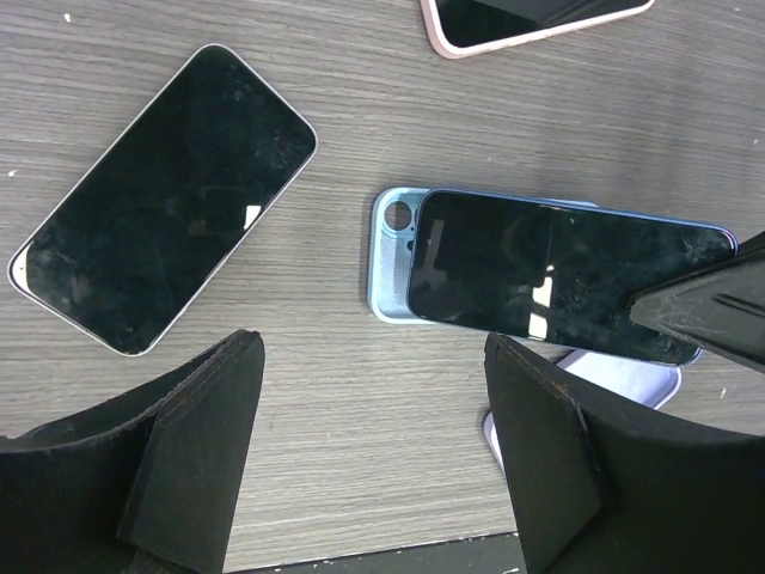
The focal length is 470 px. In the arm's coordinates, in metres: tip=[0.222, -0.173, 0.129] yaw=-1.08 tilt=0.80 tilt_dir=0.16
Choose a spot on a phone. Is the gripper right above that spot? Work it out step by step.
Phone: at (145, 230)
Where the gripper would land: (308, 296)
Offset right in the image ≈ -0.078 m
Offset up in the image ≈ 0.036 m
Image right, in the arm's axes = (cos(yaw), sin(yaw)) = (cos(-1.08), sin(-1.08)) = (0.471, -0.882)
Image up, in the arm's axes = (-sin(yaw), cos(yaw)) = (0.882, 0.471)
Move = offset right × image right + offset up × image up = -0.078 × (0.471, -0.882) + 0.036 × (0.882, 0.471) = (-0.005, 0.086) m
Target = tip + move = (0.222, -0.173) + (-0.005, 0.086) = (0.217, -0.087) m
Distance to move = √((-0.005)² + 0.086²) = 0.086 m
Lined up (within 0.02 m)? 0.086 ≥ 0.02, so no
